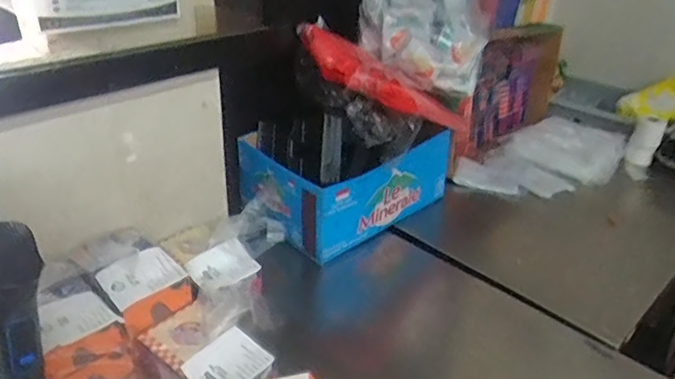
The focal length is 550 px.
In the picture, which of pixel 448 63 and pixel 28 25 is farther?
pixel 448 63

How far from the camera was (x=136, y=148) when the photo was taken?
0.886 meters

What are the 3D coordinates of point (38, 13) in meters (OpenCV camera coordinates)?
(-0.374, -0.220, 0.694)

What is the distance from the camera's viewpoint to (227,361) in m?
0.758

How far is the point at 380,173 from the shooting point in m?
1.024

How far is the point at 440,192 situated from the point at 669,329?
1.803 ft

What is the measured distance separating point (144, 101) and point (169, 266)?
0.257 meters

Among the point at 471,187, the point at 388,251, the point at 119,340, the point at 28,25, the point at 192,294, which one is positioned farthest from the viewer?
the point at 471,187

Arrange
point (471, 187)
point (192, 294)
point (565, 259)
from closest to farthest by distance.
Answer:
point (192, 294) → point (471, 187) → point (565, 259)

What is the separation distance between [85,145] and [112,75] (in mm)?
119

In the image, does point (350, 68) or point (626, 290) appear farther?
point (626, 290)

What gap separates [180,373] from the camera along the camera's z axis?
751 millimetres

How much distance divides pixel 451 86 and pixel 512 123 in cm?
52.7

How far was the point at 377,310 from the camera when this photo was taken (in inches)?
45.47

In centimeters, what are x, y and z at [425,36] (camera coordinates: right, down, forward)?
(16.5, -28.6, 103.8)

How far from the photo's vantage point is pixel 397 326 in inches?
45.50

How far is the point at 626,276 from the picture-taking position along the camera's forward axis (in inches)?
59.07

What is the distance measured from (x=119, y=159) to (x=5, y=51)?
23.2cm

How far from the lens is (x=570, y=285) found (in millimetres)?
1566

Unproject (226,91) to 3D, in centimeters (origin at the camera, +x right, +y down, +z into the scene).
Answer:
(-21.5, -19.1, 107.7)

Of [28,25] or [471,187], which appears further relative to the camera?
[471,187]

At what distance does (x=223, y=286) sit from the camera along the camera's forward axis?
897 mm
